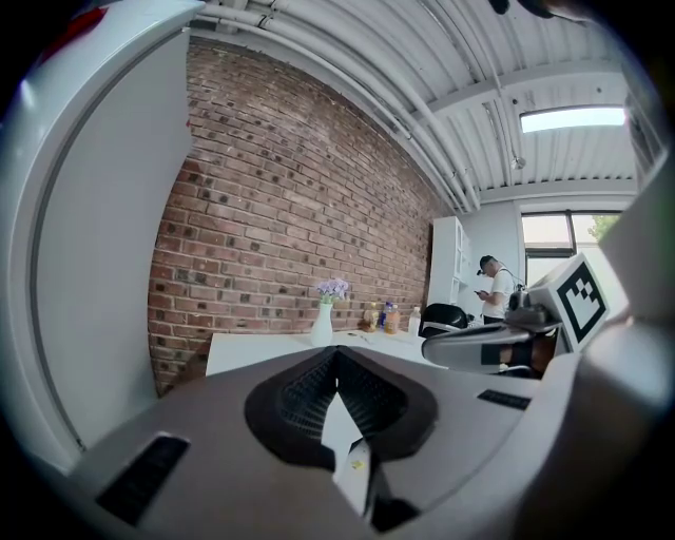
is the camera less than 42 centimetres away from pixel (x=277, y=171)
Answer: No.
What is the distance between pixel (x=464, y=220) and pixel (x=231, y=339), measured point to point? Give it in centimeters.
Answer: 324.1 centimetres.
What's the z-distance of pixel (x=362, y=416) from the camera? Give it in centimeters.
Answer: 7.0 centimetres.
which one is more distant pixel (x=285, y=172) or pixel (x=193, y=317)
Answer: Pixel (x=285, y=172).
